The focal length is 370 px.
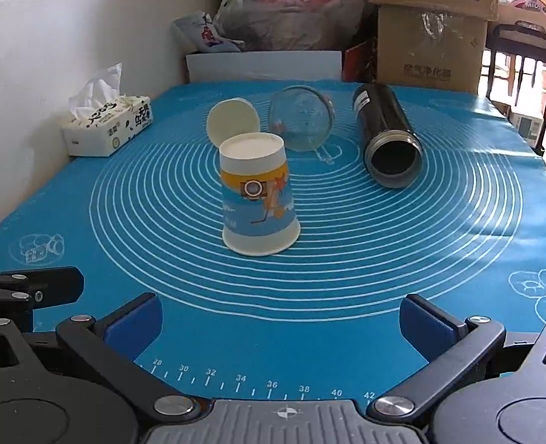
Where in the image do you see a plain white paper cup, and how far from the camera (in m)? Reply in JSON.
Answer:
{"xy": [233, 121], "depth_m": 0.457}

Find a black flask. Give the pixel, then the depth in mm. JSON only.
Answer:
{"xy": [388, 135], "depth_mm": 353}

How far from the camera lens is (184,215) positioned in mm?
367

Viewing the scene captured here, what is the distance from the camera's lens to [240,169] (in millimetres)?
276

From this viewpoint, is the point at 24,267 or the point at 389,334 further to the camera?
the point at 24,267

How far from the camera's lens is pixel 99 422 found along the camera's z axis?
51 mm

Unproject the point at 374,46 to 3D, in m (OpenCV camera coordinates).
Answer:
(0.232, -0.402, 0.770)

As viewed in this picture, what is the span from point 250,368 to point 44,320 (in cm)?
17.6

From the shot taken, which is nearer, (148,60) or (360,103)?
(360,103)

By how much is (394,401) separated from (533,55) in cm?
90.6

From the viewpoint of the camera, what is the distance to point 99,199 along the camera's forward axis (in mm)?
408

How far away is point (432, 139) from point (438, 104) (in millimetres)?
176

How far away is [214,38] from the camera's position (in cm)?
71.7

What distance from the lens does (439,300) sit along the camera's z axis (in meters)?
0.254

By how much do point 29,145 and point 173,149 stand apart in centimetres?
21.4

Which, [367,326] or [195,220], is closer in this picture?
[367,326]

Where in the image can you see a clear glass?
(300,118)

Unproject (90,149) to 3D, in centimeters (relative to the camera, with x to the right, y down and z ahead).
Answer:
(-27.1, -10.4, 49.9)

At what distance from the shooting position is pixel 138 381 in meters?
0.066

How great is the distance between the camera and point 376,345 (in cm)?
23.0
